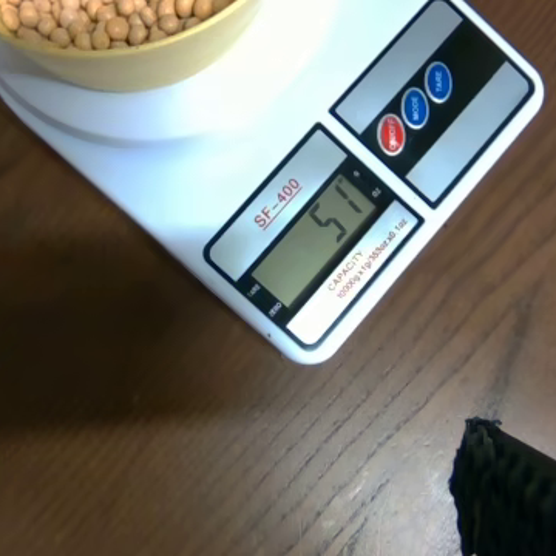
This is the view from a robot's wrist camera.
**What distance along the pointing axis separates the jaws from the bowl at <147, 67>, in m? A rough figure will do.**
0.08 metres from the fingertips.

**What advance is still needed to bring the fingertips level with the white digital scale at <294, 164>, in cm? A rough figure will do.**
Close to 11 centimetres.

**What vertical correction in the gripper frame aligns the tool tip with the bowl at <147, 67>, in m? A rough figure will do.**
You'd move 0.06 metres up.

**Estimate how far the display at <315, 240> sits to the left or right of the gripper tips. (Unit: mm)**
33 millimetres right.

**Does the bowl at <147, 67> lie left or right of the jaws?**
Left.

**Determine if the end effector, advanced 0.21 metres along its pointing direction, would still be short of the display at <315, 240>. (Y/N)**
N

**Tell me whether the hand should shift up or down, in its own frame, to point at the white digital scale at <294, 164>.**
Go up.

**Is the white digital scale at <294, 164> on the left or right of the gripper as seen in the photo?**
Should be right.

